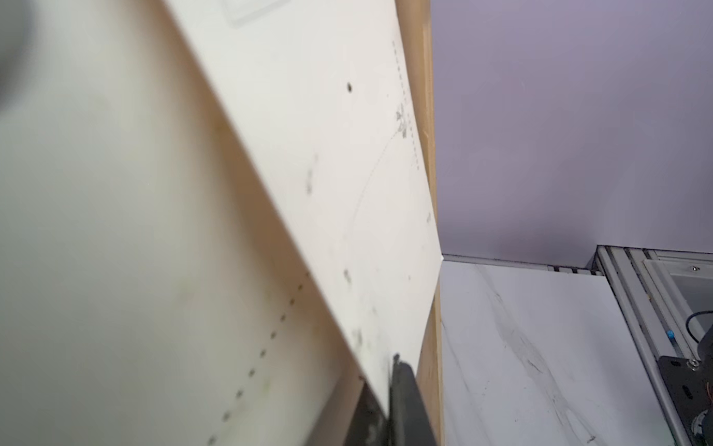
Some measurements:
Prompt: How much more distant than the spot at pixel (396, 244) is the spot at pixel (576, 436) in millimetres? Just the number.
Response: 262

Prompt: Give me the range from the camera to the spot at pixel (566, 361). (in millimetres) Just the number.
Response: 446

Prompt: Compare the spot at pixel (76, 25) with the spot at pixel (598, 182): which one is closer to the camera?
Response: spot at pixel (76, 25)

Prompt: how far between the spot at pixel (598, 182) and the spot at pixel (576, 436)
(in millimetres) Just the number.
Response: 352

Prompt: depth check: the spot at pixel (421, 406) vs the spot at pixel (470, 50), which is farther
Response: spot at pixel (470, 50)

